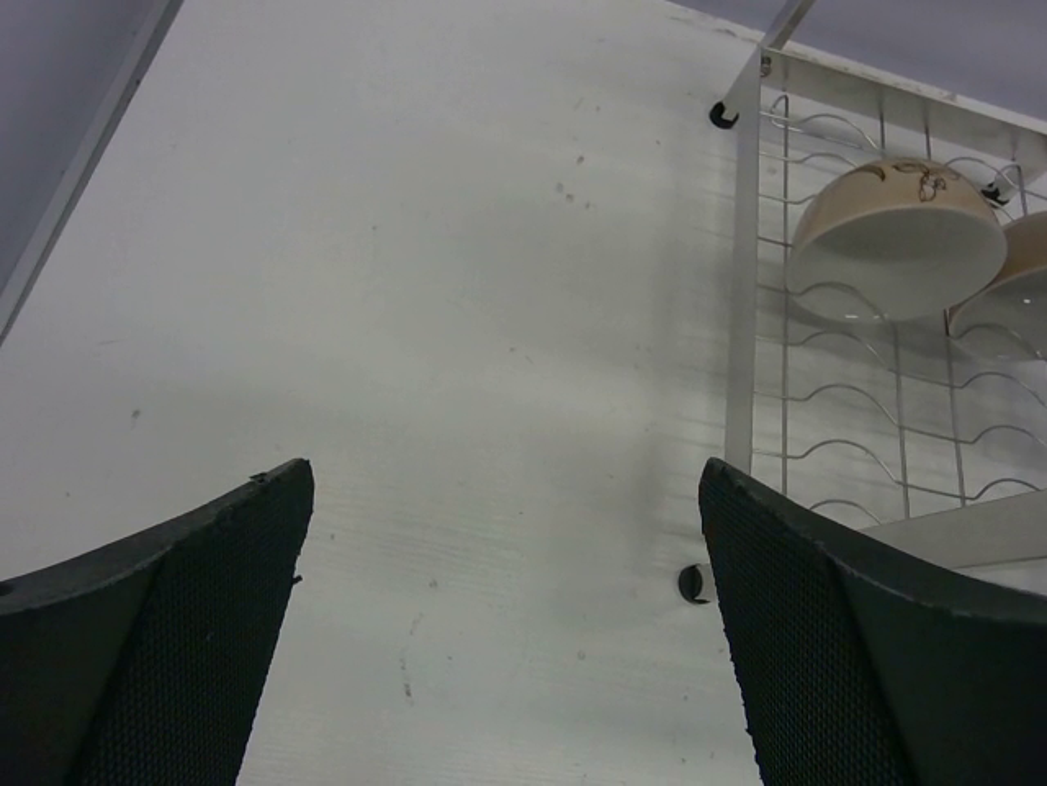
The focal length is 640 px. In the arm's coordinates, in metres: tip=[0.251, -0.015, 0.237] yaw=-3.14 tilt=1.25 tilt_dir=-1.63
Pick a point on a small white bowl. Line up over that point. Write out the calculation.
Small white bowl: at (900, 241)
Where the gripper would land: (436, 602)
Gap right in the picture ≈ 0.246 m
Gap up in the picture ≈ 0.191 m
Picture right, in the arm's axes = (cos(yaw), sin(yaw)) = (cos(-3.14), sin(-3.14)) = (-1.000, -0.002)
Picture up, in the arm's axes = (-sin(yaw), cos(yaw)) = (0.002, -1.000)
Move = gap right × picture right + gap up × picture up = 0.246 × (-1.000, -0.002) + 0.191 × (0.002, -1.000) = (-0.246, -0.191) m
Goal = tip + move = (0.251, -0.015) + (-0.246, -0.191) = (0.005, -0.206) m
Distance to move = √((-0.246)² + (-0.191)²) = 0.311 m
Lined up to begin with (within 0.02 m)? 0.311 ≥ 0.02, so no
